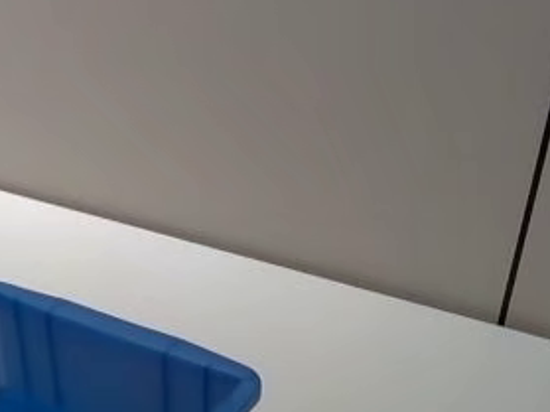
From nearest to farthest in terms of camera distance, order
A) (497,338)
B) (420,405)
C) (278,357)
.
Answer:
(420,405), (278,357), (497,338)

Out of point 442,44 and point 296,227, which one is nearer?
point 442,44

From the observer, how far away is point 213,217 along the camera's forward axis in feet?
2.029

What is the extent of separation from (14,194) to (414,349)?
38.7cm

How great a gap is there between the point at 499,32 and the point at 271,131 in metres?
0.166

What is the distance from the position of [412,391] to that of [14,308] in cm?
23.9

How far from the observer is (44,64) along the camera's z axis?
2.063 ft

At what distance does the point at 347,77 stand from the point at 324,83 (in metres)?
0.017

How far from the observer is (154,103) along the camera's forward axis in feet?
1.978

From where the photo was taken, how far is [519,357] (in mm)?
507

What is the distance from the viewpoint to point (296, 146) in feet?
1.861

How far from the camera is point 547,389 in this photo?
1.572ft

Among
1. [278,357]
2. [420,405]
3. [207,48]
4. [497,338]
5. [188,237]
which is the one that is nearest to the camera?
[420,405]

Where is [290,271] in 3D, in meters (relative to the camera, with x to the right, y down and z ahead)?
(0.011, 0.049, 0.588)

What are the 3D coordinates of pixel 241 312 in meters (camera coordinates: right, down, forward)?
(-0.024, 0.074, 0.537)

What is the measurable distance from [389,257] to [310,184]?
77 mm

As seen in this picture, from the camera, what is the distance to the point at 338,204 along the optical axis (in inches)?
22.44

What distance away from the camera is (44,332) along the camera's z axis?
0.407 m

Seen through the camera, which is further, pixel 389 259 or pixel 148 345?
pixel 389 259

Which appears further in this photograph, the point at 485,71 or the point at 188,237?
the point at 188,237

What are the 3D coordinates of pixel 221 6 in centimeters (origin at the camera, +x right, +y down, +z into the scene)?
(-3.8, -13.6, 55.2)

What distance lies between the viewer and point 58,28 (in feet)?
2.004
